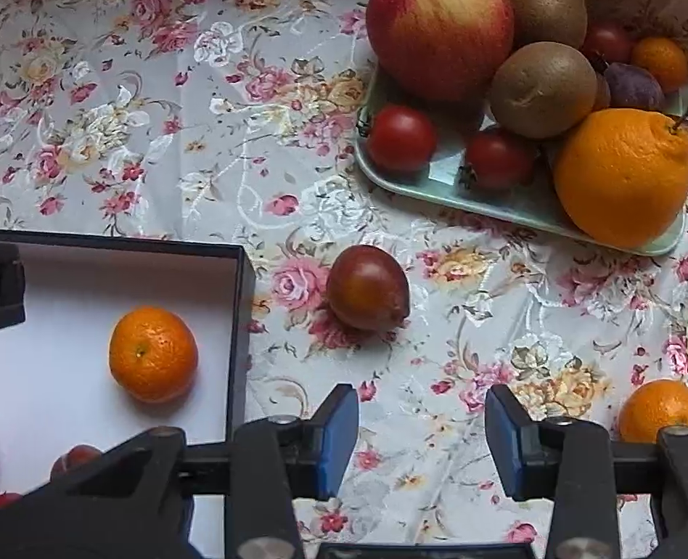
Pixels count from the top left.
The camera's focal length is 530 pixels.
> How far is the counter at pixel 124,94 from me, looking through this camera? Measure in cm.
about 28 cm
> Distance from the pale green tray at pixel 516,206 to pixel 306,27? Measure in cm.
about 16 cm
> how about the dark red round plum at pixel 369,287, is it farther than 50 cm from the camera
(yes/no)
no
> Which of the small orange mandarin at pixel 661,409 and pixel 634,340 is at the front, depth-wise?
the small orange mandarin at pixel 661,409
> what depth is pixel 87,369 at
Measure in cm.
about 24 cm
> Camera-to-pale green tray at pixel 516,206 range? Measure in cm.
about 26 cm
> From where the camera stands, is pixel 32,100 or pixel 288,301 closer?
pixel 288,301
> Quick one: depth of pixel 678,385? Measure in cm.
about 21 cm
